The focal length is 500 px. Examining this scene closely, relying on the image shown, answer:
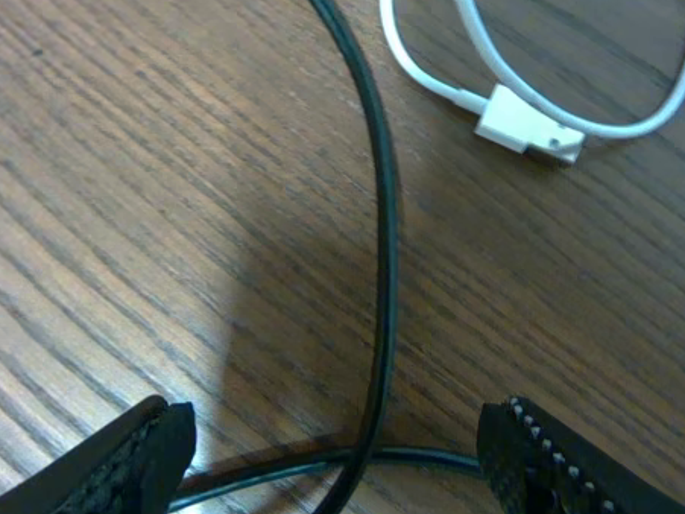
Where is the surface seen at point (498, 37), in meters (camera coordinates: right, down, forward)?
(0.044, -0.061, 0.137)

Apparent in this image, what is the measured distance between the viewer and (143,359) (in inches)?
4.83

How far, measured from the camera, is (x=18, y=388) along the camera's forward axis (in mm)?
121

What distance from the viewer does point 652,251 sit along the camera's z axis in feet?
0.428

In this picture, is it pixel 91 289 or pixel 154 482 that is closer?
pixel 154 482

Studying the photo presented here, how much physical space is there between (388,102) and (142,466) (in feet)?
0.340

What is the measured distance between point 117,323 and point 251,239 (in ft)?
0.130

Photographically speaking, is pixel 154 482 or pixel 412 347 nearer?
pixel 154 482

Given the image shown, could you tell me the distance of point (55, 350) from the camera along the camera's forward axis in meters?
0.122

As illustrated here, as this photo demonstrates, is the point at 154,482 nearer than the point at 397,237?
Yes

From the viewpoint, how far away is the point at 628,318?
5.04 inches

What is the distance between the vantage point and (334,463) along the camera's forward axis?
0.120 metres

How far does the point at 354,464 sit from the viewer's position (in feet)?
0.393

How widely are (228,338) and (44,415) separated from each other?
0.048m

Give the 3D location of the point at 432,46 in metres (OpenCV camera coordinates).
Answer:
(0.025, -0.058, 0.136)

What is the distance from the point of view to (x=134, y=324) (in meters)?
0.124

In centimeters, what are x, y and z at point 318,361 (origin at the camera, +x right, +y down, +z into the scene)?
(-0.6, 2.6, 12.4)

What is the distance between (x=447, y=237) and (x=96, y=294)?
91 mm

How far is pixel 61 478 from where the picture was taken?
0.207ft

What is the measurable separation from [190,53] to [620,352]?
13.9 cm

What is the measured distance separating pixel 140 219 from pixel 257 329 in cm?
4.2
